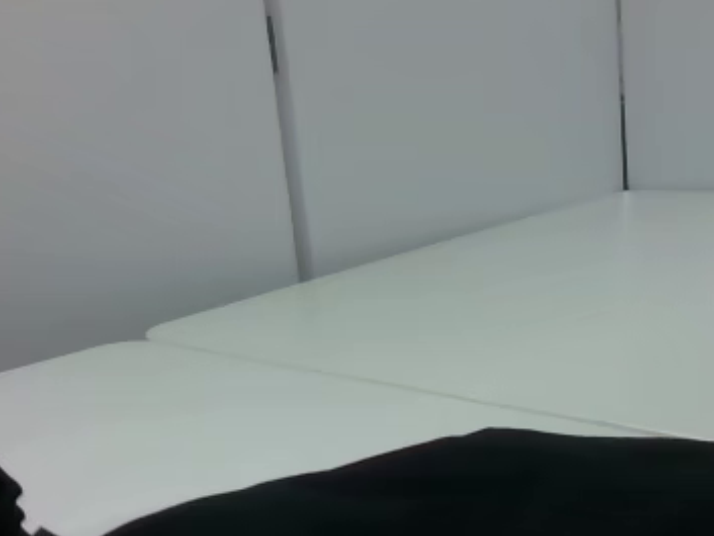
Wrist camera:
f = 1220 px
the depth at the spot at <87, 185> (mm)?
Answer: Around 928 millimeters
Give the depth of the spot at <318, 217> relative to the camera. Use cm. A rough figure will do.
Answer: Around 105 centimeters
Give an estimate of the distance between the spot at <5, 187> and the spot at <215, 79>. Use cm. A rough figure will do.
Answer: Around 19 centimeters
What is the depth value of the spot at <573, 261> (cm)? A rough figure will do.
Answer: Around 96 centimeters
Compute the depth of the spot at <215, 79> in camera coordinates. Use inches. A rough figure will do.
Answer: Around 38 inches
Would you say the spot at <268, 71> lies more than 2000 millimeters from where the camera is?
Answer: No
